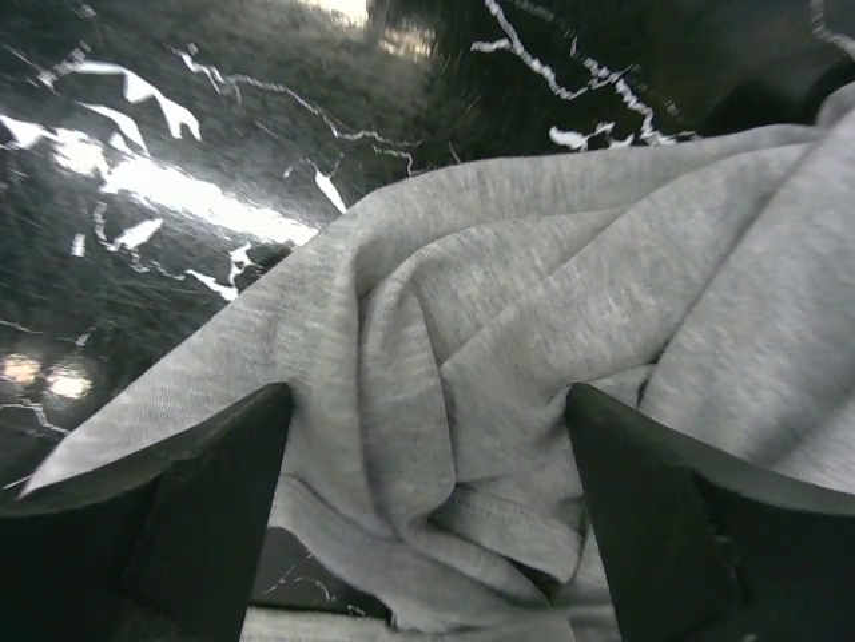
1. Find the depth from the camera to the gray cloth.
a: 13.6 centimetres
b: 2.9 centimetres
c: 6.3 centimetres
a
